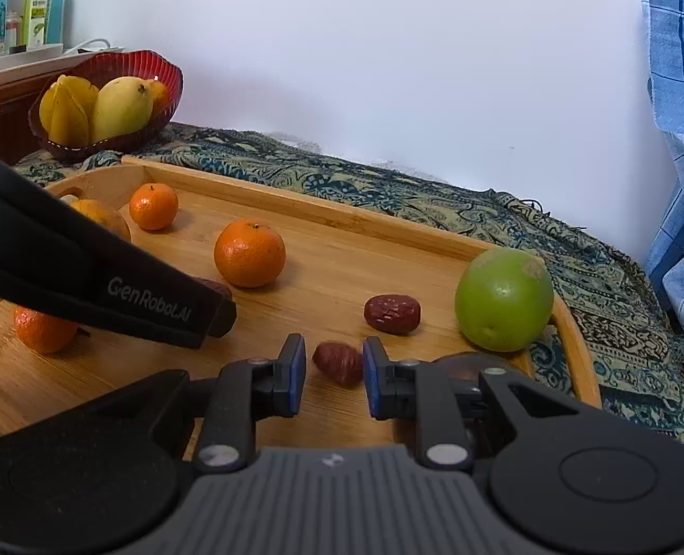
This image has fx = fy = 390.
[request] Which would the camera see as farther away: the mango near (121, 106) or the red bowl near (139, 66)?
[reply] The red bowl
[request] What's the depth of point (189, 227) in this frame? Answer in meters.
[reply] 0.268 m
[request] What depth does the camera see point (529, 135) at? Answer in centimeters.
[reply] 50.5 cm
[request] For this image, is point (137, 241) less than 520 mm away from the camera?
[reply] Yes
